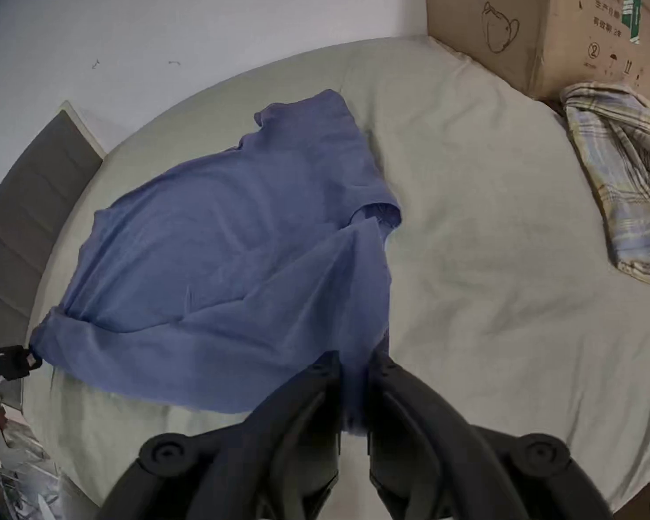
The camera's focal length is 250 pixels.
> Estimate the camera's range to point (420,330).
approx. 17.3 centimeters
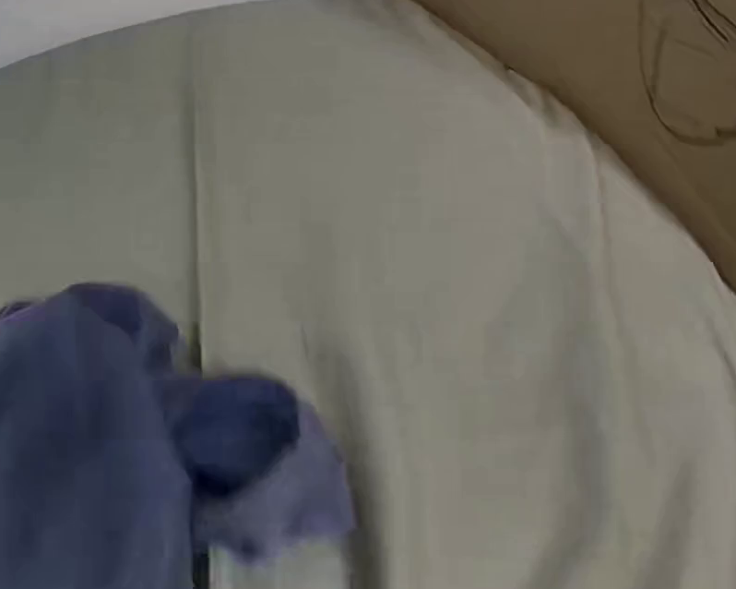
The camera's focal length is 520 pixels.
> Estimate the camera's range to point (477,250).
approx. 29.3 centimeters
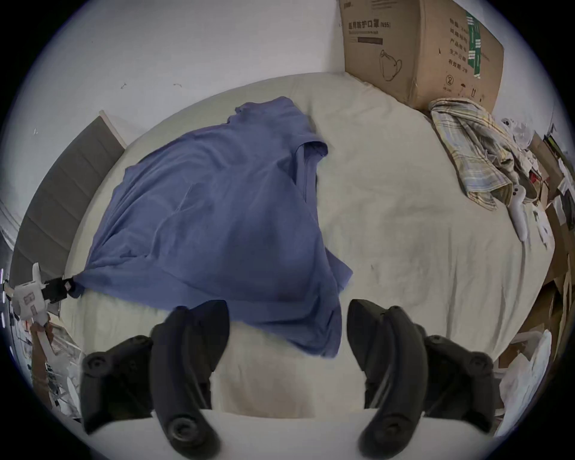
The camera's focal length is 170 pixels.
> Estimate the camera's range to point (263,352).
approx. 13.0 centimeters
